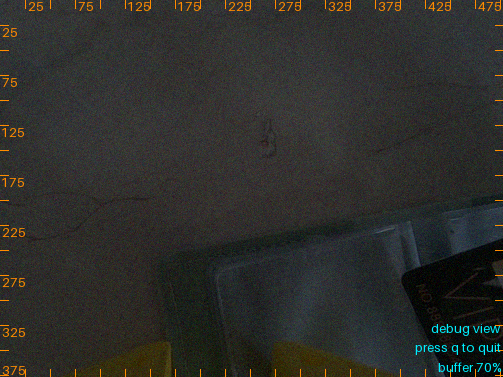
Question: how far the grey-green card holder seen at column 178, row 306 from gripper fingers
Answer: Approximately 18 mm

